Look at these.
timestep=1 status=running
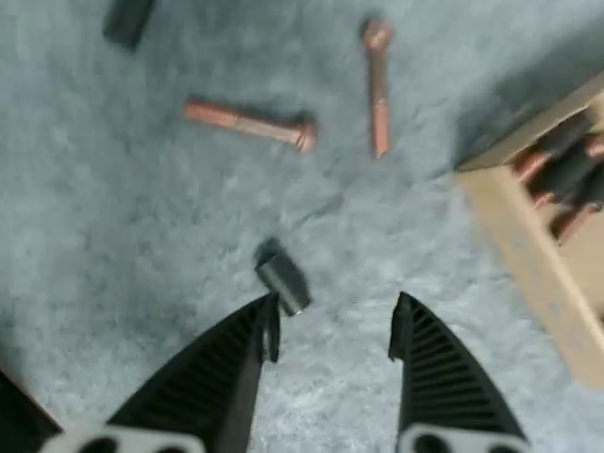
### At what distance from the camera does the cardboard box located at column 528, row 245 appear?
around 22.1 cm

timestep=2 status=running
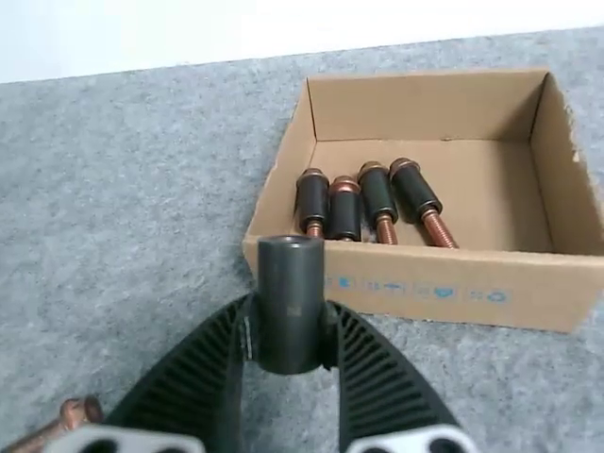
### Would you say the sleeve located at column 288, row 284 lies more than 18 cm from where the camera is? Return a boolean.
false

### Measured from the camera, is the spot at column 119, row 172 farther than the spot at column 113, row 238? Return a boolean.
true

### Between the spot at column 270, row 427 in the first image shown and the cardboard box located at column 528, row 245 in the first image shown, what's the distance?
around 17.6 cm

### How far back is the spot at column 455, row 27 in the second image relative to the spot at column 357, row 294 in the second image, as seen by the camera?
around 19.5 cm

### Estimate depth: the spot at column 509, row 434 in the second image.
around 16.9 cm

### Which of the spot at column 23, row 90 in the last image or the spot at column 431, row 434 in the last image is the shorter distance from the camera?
the spot at column 431, row 434 in the last image

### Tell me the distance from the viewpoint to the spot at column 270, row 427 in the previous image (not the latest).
around 25.0 cm

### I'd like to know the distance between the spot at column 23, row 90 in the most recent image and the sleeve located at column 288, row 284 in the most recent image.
around 48.5 cm

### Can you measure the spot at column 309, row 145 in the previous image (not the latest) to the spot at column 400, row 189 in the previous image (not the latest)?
around 6.0 cm

